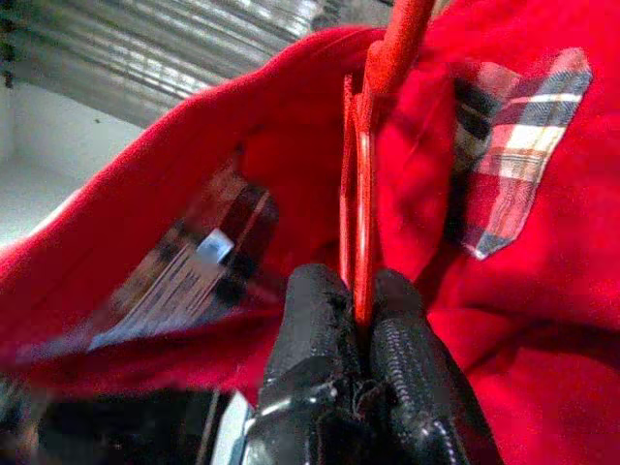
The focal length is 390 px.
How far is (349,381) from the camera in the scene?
60mm

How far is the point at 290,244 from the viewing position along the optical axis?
193mm

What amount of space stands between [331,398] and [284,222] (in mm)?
139

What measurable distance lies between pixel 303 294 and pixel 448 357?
29 mm

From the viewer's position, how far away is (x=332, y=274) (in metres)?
0.085

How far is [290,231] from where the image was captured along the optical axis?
19.3 cm

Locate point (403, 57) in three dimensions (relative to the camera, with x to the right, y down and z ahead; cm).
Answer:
(1.7, -3.1, 7.0)

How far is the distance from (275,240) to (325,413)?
0.449 feet

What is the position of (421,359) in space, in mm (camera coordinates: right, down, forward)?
(18, 21, 63)

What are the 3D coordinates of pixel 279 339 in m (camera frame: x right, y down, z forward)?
(-0.005, 0.020, 0.069)

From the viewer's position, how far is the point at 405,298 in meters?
0.077

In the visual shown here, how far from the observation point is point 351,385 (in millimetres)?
60

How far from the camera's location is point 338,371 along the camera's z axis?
2.37 inches

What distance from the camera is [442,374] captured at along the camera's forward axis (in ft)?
0.202

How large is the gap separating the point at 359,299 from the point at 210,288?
4.16 inches

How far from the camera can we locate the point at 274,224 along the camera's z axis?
18.9 cm
